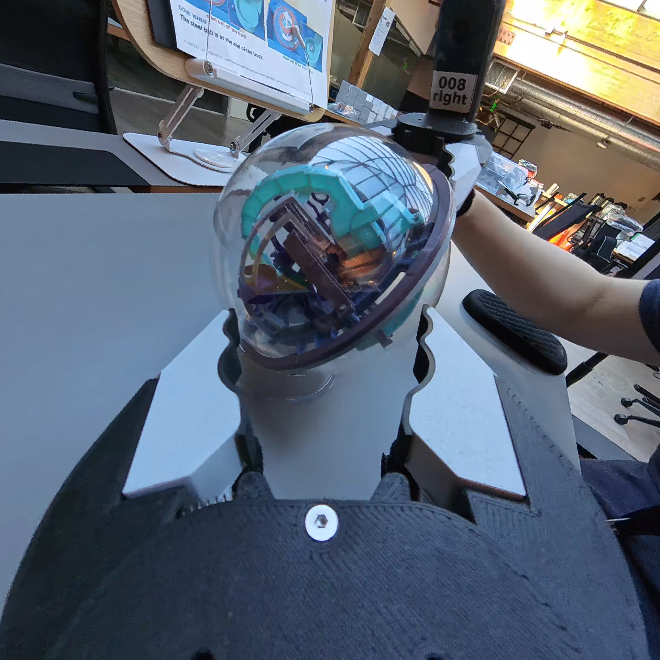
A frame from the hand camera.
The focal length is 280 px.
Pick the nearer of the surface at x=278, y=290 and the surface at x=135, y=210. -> The surface at x=278, y=290.
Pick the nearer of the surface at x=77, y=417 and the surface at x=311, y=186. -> The surface at x=311, y=186.
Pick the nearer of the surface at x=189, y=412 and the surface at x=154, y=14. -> The surface at x=189, y=412.
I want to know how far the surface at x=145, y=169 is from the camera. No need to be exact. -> 39 centimetres.
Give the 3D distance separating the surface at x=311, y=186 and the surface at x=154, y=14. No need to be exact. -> 33 centimetres.
